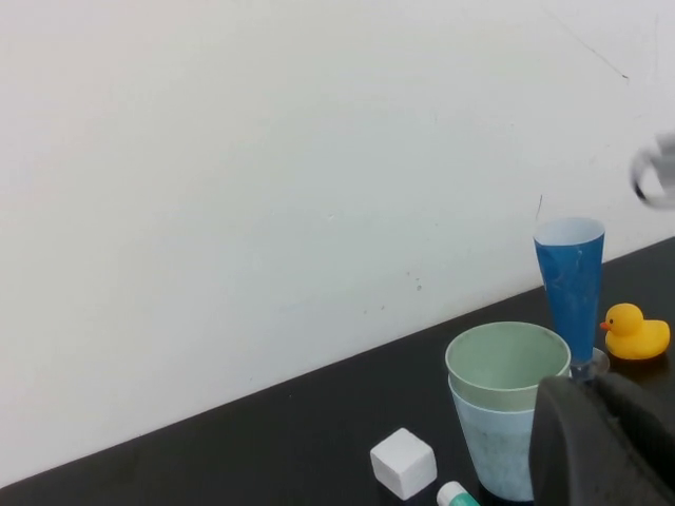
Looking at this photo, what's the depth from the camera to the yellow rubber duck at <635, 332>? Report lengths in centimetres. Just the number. 56.7
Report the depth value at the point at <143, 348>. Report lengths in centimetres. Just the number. 58.9
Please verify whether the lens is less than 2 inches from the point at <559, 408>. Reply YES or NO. NO
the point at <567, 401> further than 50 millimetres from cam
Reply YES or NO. YES
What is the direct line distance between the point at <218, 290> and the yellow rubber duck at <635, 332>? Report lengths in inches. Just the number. 14.8
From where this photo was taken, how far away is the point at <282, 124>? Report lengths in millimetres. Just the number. 573
